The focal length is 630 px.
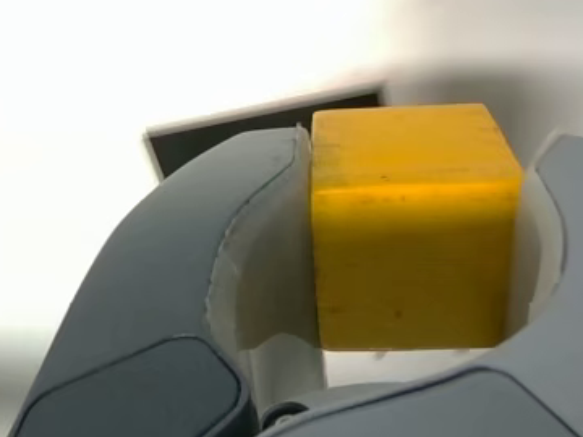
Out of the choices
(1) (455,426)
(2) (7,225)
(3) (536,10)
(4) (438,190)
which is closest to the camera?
(1) (455,426)

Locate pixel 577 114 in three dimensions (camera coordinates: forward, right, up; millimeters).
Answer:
(227, 105, 38)

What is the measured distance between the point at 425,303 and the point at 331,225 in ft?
0.076

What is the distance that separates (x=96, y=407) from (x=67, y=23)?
7.86 inches

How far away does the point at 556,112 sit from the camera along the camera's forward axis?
228 millimetres

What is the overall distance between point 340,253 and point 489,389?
53 millimetres

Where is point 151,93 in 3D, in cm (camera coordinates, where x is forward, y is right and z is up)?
(24.5, -5.4, 4.9)

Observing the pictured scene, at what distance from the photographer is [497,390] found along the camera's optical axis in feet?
0.199

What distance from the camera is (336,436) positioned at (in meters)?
0.059

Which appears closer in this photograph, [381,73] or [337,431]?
[337,431]

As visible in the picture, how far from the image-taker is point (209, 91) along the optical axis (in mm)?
241

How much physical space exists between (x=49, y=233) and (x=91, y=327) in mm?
223

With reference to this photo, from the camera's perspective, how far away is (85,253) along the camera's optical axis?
0.289 metres

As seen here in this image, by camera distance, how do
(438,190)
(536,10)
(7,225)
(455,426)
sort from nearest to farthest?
(455,426) < (438,190) < (536,10) < (7,225)

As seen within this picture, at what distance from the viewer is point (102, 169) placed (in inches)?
10.45

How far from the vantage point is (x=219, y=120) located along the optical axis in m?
0.247

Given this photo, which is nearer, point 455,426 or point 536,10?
point 455,426

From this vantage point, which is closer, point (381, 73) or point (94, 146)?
point (381, 73)

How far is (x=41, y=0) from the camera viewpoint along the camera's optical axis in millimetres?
232

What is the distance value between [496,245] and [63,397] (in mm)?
72

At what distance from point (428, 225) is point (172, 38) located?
158mm

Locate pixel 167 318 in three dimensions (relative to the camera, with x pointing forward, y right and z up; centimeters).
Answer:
(7.9, -1.5, -1.2)

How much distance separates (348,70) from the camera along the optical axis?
0.756 ft
